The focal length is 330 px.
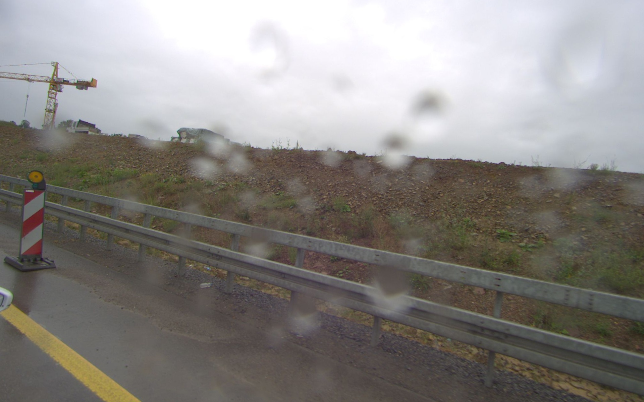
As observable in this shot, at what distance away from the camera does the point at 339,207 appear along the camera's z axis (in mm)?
11891

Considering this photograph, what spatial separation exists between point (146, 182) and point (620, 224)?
16.9 meters

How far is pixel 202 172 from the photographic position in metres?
17.5

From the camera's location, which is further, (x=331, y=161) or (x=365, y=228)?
(x=331, y=161)

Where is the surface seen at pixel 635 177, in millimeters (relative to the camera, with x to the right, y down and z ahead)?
(9874, -1002, 10483)

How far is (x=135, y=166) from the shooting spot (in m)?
20.3

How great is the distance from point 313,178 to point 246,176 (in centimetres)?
361

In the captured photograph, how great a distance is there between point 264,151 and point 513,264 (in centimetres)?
1403

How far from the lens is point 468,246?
29.1ft

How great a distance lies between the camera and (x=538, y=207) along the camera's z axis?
10.00 metres

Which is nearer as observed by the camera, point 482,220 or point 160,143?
point 482,220

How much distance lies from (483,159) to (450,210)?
219 inches

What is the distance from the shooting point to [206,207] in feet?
42.4

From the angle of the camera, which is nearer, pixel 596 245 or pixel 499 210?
pixel 596 245

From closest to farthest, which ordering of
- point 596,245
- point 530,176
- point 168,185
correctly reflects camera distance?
point 596,245 < point 530,176 < point 168,185

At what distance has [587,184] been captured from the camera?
10573mm

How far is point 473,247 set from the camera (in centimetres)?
857

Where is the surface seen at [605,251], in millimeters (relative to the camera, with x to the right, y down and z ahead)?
(6683, 945, 7833)

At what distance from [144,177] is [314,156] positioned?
898 cm

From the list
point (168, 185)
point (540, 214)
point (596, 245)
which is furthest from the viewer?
point (168, 185)

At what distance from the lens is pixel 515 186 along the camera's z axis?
11.2 m

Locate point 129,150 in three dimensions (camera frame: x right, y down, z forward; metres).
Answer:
(-14.07, -4.17, 24.05)

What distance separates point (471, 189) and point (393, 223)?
336 centimetres
